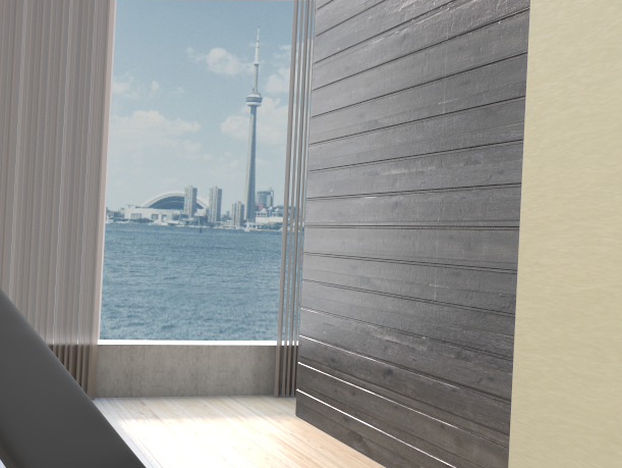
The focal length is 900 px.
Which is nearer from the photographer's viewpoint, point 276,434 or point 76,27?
point 276,434

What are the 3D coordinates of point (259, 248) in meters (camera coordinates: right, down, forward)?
(-1.96, 0.54, 34.03)

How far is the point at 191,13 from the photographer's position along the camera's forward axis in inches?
1361

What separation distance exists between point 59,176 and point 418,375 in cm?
210

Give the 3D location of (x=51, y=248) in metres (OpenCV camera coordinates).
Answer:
(-1.22, 0.07, 4.25)

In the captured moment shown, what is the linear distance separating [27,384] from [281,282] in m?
2.35

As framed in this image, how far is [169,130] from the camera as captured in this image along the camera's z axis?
34.6 meters

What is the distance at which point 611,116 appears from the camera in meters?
0.94

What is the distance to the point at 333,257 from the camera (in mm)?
3883

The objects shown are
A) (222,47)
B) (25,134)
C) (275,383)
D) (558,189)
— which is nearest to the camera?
(558,189)

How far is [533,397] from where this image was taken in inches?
40.9

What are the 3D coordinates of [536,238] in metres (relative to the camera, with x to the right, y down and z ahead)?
(0.26, 0.00, 1.05)

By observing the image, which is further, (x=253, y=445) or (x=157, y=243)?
(x=157, y=243)

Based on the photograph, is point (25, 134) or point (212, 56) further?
point (212, 56)

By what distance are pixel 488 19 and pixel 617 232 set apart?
2.02 metres

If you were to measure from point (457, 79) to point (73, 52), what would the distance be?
82.6 inches

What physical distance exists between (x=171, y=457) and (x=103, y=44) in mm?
2075

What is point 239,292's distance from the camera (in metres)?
34.1

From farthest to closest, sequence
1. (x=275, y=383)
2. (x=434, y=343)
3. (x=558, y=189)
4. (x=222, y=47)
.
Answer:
(x=222, y=47), (x=275, y=383), (x=434, y=343), (x=558, y=189)

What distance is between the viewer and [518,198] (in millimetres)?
2616

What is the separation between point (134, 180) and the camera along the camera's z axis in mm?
34815

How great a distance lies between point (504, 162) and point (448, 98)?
16.7 inches

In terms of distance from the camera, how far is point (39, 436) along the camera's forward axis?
88.3 inches
